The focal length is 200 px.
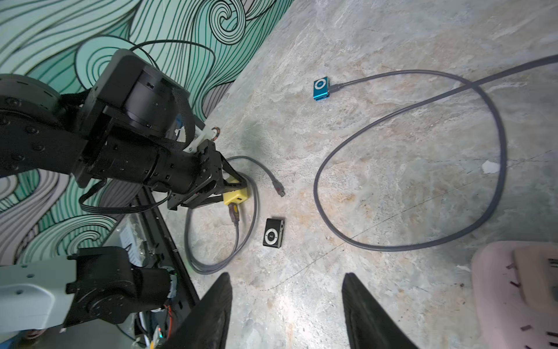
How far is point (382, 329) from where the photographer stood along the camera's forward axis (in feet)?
0.207

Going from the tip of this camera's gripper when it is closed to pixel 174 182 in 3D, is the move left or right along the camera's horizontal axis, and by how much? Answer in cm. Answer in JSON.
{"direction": "left", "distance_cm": 13.9}

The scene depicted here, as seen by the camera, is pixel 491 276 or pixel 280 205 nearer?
pixel 491 276

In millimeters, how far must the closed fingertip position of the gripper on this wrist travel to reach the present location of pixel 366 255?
186

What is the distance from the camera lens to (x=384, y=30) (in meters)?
0.373

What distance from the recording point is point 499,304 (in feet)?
0.532

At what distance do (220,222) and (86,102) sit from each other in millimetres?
247

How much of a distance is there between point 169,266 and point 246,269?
6.89 inches

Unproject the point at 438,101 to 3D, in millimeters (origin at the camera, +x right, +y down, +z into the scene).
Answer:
(218, -94, 277)

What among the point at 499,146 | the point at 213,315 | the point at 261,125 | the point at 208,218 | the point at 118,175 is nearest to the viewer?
the point at 213,315

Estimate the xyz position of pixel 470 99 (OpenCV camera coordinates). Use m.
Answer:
(0.247, -0.090, 0.259)

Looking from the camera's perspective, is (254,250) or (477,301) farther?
(254,250)

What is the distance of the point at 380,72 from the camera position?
13.37 inches

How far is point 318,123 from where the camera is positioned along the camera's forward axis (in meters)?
0.355

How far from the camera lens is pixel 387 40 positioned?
1.179ft

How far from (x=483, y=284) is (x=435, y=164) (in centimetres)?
12.8

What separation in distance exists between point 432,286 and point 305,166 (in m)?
0.212

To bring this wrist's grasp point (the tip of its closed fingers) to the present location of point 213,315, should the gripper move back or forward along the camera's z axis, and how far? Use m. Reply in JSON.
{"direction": "back", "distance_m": 0.020}

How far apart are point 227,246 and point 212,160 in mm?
152

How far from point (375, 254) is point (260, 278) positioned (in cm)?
16.5

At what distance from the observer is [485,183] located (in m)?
0.220

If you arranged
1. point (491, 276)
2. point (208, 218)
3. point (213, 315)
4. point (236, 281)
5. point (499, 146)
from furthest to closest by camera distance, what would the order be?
point (208, 218) > point (236, 281) > point (499, 146) > point (491, 276) > point (213, 315)

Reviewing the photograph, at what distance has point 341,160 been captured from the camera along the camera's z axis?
0.308 m

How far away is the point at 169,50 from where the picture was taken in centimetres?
45.4

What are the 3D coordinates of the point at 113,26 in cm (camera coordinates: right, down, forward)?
(-33.3, -26.4, 38.1)

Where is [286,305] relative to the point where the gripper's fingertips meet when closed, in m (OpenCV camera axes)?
(0.003, 0.116, 0.168)

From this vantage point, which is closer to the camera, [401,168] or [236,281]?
[401,168]
